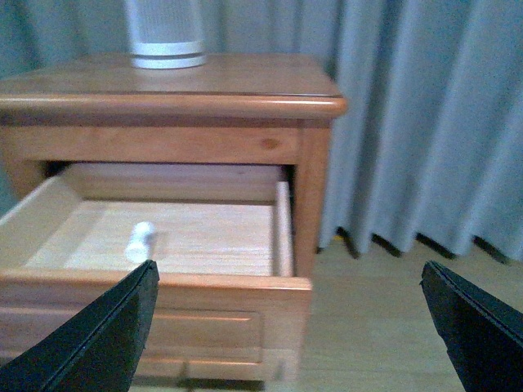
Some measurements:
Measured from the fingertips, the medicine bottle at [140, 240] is 37.4 cm away.
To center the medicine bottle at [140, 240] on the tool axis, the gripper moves 17.1 cm to the left and 19.4 cm down.
